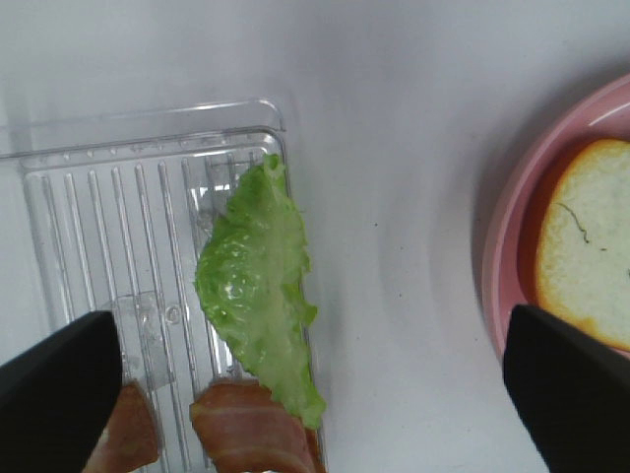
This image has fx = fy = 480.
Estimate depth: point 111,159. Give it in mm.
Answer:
Its depth is about 233 millimeters.
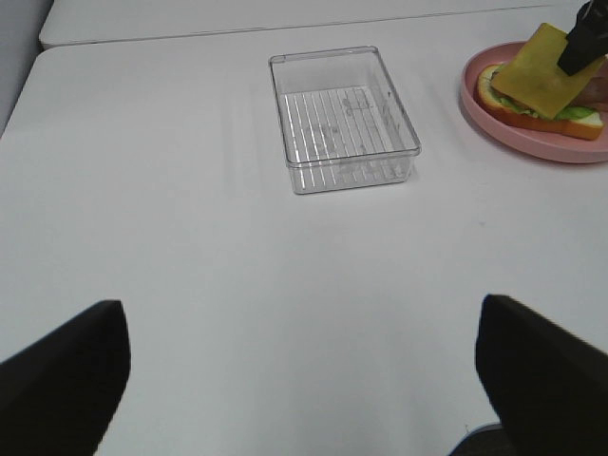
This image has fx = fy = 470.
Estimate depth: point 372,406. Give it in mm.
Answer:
Its depth is about 345 millimeters.
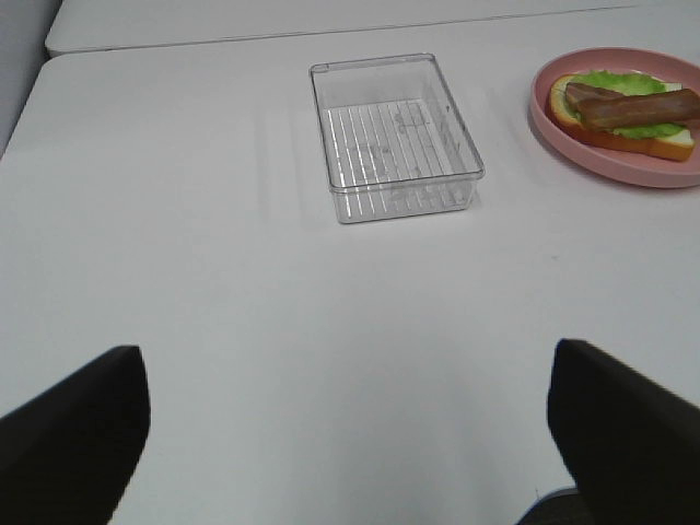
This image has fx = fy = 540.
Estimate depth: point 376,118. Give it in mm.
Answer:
Its depth is about 582 millimeters.
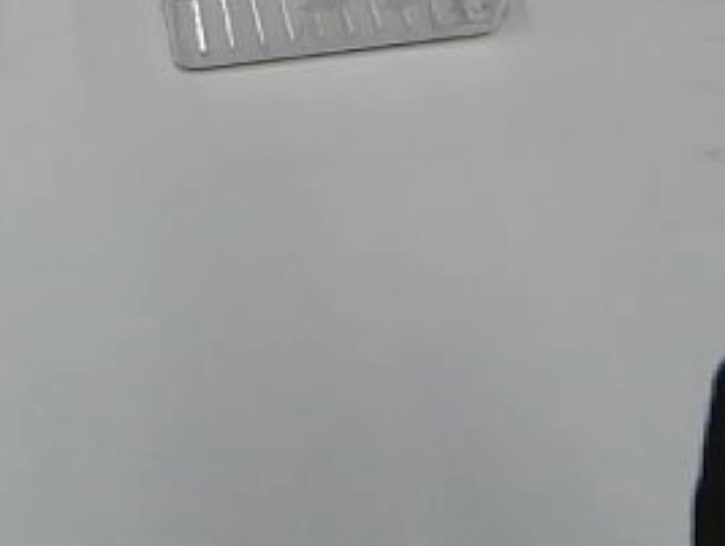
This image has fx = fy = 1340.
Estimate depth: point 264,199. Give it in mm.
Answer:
Its depth is about 445 millimeters.
